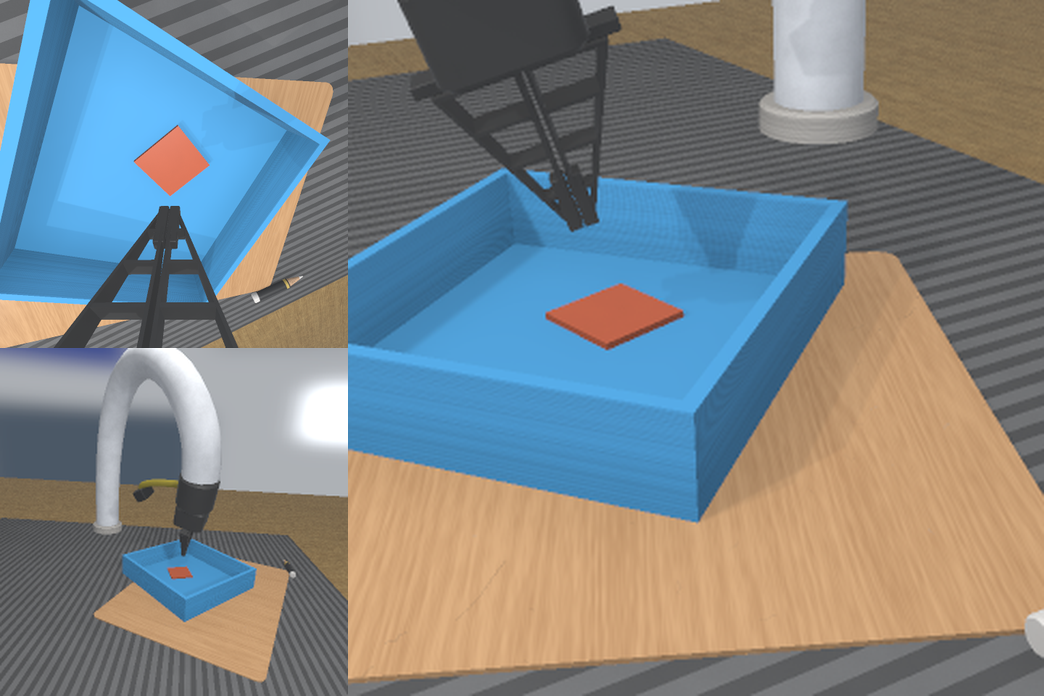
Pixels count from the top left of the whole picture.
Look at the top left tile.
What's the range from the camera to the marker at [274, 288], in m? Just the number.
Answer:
0.299
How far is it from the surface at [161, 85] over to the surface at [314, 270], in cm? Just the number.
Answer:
36.1
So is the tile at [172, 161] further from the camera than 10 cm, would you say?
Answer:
Yep.
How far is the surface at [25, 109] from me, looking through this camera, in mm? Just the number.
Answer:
115
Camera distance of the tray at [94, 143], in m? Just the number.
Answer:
0.169
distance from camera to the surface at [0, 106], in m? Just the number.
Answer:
0.153
